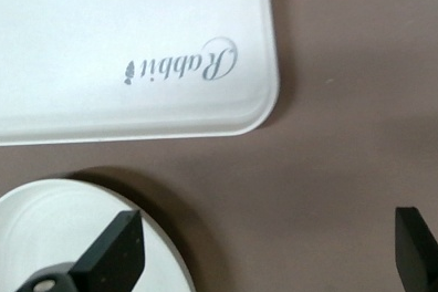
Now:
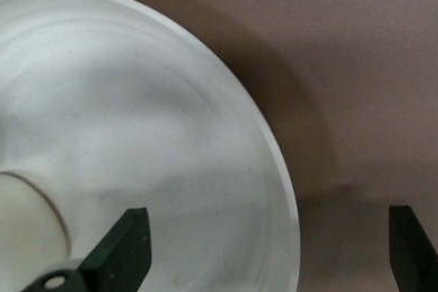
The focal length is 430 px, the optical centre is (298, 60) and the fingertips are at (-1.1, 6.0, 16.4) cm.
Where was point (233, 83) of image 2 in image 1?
[167, 246]
